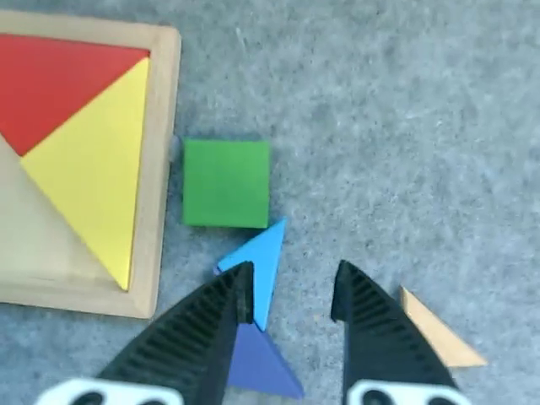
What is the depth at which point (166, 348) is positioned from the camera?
85 millimetres

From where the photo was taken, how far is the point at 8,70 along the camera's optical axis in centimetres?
15.6

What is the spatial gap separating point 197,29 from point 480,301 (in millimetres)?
173

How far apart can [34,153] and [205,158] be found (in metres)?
0.07

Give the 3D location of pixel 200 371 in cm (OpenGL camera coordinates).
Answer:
(-1.6, -3.5, -7.9)

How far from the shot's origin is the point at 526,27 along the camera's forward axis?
6.58 inches

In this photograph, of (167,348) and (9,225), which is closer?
(167,348)

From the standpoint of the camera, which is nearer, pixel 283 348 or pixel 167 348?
pixel 167 348

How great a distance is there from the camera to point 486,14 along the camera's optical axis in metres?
0.17

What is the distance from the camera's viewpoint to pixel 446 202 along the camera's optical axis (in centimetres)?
16.8

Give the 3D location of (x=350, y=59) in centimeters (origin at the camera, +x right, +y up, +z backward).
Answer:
(3.1, 6.3, -16.7)

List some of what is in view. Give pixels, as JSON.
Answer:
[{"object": "light-blue triangle", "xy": [257, 270]}]

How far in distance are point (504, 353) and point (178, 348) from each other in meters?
0.15

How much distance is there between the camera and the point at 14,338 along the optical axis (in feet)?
0.55

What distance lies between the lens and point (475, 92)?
0.17 metres

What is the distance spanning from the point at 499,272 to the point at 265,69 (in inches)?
5.38

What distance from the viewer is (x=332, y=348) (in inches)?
6.66
